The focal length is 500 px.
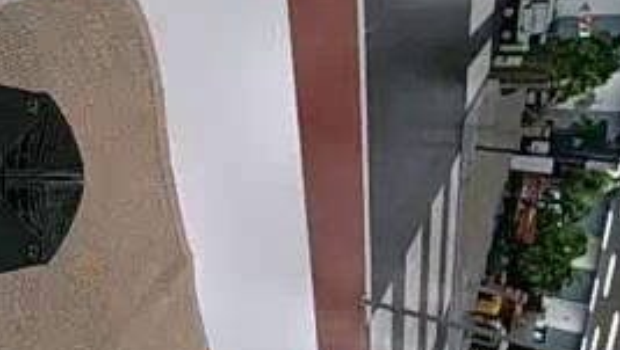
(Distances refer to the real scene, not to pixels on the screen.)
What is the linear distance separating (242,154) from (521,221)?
11807 millimetres

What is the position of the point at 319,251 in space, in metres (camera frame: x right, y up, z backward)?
(0.045, -0.446, -2.950)

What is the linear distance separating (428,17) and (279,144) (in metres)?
4.260

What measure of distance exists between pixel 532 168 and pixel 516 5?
191.33 inches

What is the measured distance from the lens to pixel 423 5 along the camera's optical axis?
4215 mm

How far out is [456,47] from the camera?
5624 millimetres

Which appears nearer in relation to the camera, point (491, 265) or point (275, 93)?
point (275, 93)

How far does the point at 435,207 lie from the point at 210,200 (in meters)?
5.380

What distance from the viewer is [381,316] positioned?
4221 mm

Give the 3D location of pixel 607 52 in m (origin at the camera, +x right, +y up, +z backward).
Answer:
(4.699, 1.966, -8.586)

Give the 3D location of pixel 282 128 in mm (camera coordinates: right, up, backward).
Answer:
(-28, 45, -489)

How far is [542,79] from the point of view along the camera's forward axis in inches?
322.23

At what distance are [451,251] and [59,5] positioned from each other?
6.875 metres

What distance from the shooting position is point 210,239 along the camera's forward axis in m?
0.401

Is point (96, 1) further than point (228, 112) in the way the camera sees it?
No

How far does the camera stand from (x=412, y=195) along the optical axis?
457.1 centimetres

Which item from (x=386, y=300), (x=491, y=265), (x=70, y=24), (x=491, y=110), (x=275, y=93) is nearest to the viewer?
(x=70, y=24)

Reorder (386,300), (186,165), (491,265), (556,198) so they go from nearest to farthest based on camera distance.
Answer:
(186,165) → (386,300) → (491,265) → (556,198)

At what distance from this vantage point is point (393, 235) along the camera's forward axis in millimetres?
4211

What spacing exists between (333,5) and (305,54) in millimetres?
390

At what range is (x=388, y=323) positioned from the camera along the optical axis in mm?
4439

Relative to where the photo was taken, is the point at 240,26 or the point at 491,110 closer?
the point at 240,26

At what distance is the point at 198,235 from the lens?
0.387 m
